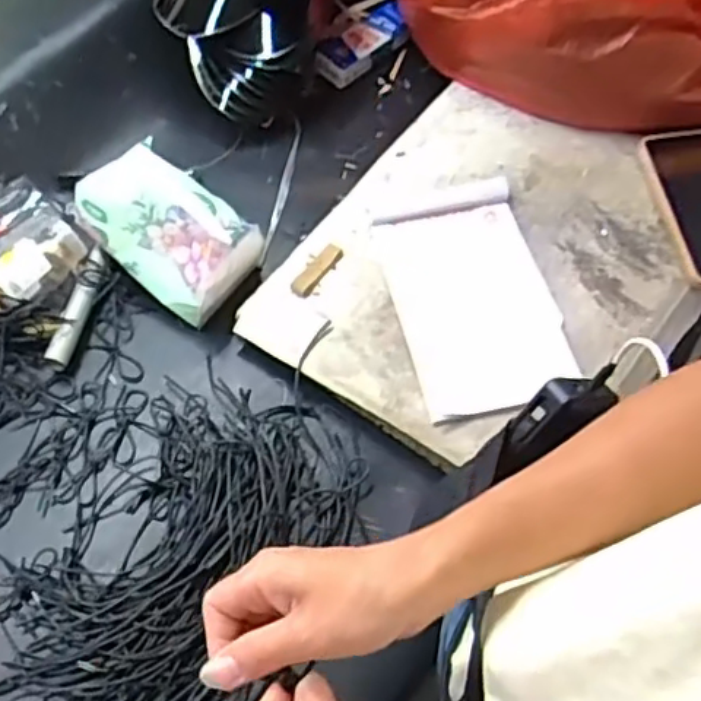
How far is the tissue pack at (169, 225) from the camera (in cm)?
72.0
